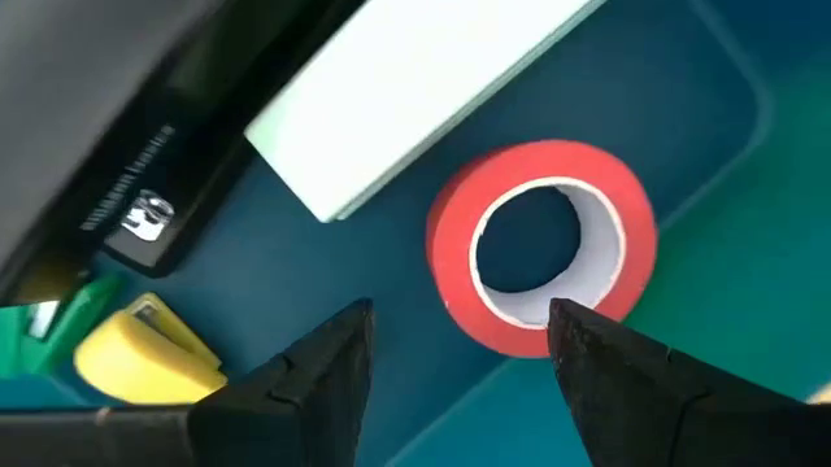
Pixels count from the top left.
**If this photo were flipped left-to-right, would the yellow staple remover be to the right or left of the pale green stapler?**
right

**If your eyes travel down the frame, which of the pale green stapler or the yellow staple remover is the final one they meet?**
the yellow staple remover

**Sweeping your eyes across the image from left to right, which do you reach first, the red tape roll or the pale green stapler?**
the pale green stapler

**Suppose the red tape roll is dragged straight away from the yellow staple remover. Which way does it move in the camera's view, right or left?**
right

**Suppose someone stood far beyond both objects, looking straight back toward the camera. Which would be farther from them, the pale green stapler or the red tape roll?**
the pale green stapler

